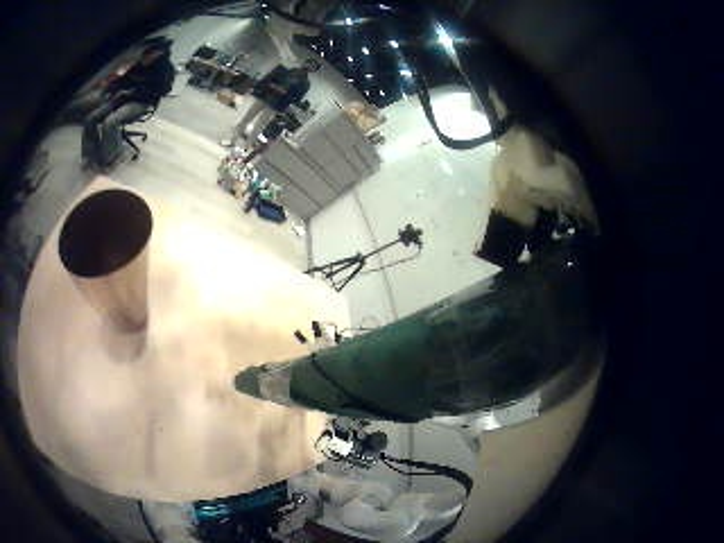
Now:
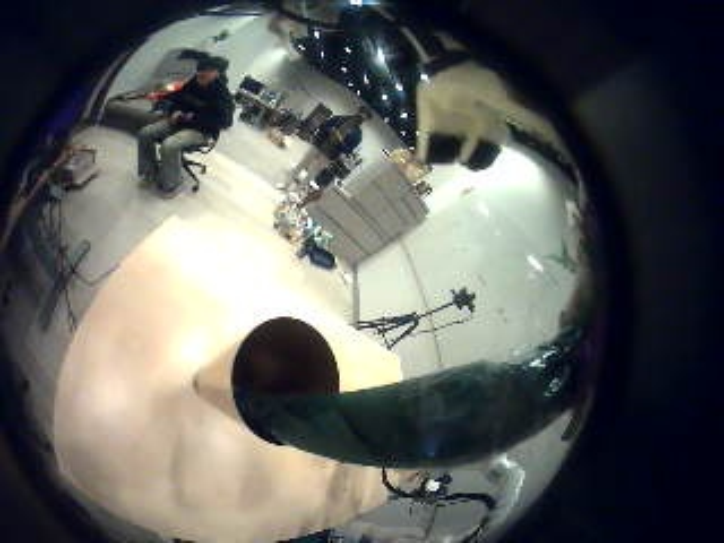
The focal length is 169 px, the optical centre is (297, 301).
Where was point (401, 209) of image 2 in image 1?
[353, 158]
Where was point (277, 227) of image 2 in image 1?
[220, 183]
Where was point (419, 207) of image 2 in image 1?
[372, 155]
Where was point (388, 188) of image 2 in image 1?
[337, 138]
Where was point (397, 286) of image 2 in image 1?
[348, 233]
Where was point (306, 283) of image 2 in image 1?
[252, 237]
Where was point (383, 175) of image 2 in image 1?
[332, 124]
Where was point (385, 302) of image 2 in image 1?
[336, 249]
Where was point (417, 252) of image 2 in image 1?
[370, 200]
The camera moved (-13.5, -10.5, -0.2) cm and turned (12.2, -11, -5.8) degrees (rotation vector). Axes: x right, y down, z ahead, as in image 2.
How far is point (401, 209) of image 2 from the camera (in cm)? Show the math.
Match in image 1: (353, 158)
Lens distortion: too large to triangulate
Estimated depth: about 145.2 cm
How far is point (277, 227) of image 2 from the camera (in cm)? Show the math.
Match in image 1: (220, 183)
Lens distortion: too large to triangulate
Estimated depth: about 162.1 cm
